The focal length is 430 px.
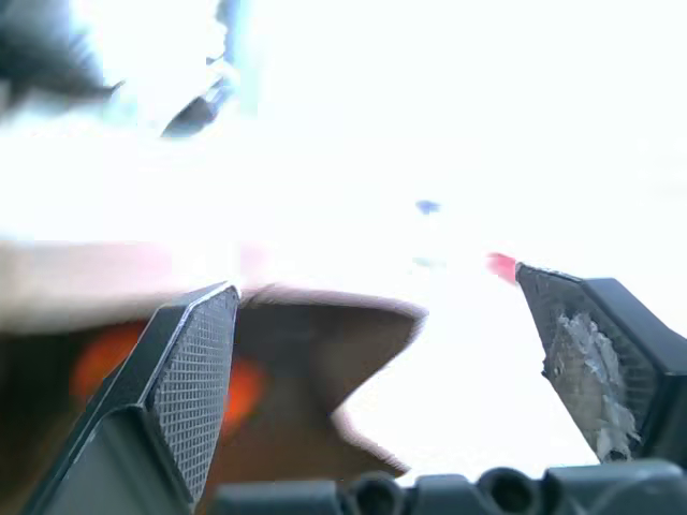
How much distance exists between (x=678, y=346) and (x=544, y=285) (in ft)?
0.095

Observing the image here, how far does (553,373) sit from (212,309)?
7.3cm

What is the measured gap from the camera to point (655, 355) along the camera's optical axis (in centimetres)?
6.1

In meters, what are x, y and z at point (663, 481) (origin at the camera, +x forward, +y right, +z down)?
(0.047, 0.036, 0.025)

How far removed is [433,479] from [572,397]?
0.118 feet

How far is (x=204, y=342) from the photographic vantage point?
84 mm

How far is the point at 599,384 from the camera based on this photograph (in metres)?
0.072

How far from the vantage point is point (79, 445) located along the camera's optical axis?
0.185 feet

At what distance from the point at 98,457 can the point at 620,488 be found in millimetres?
65

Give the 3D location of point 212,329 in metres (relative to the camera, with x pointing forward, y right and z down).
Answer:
(0.089, -0.027, 0.015)

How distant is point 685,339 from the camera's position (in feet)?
0.209

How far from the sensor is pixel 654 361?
6.1 cm

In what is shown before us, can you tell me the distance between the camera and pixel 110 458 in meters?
0.059

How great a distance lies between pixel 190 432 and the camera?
0.074 metres

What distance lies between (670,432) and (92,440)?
0.081 meters

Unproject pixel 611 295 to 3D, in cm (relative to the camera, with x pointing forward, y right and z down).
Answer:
(7.4, 4.9, 0.7)

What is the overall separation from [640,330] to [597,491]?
3.0 cm

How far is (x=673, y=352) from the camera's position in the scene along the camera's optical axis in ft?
0.202
